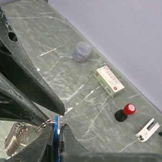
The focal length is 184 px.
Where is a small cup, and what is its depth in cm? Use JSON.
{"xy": [82, 51], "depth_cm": 67.5}
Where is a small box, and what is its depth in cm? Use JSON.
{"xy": [109, 81], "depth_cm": 66.1}
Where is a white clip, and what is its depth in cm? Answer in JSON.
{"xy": [147, 128], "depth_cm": 62.6}
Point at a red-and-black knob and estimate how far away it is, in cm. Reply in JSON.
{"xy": [124, 112], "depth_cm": 59.9}
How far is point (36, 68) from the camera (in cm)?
64.0
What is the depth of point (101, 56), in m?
0.764
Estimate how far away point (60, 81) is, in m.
0.643
